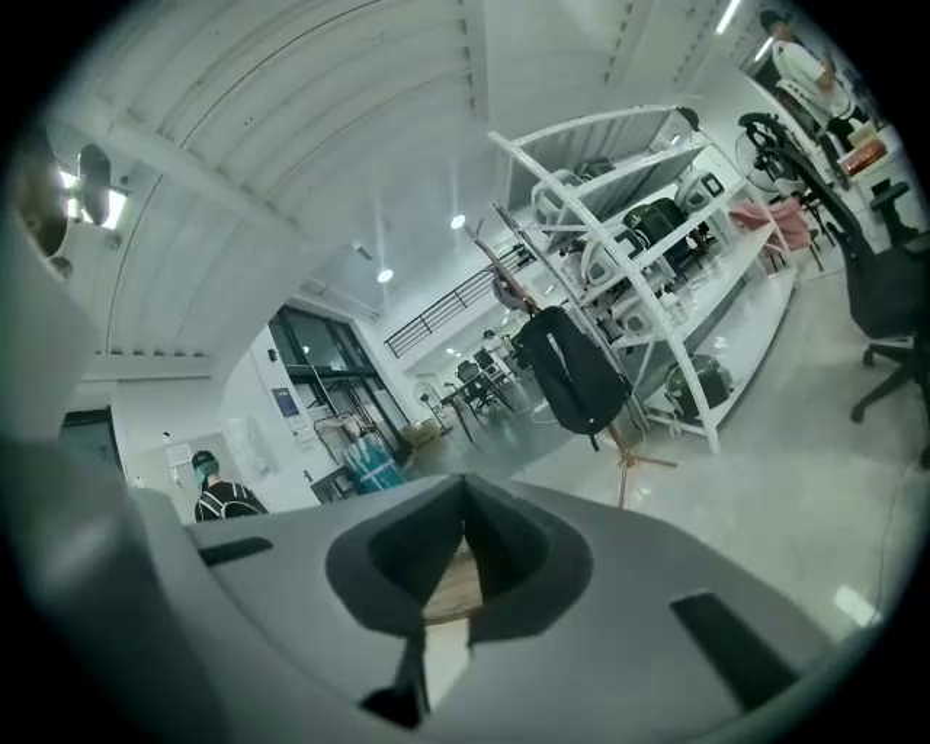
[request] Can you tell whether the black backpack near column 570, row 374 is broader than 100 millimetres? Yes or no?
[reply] yes
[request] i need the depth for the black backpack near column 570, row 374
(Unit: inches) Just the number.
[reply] 34.1
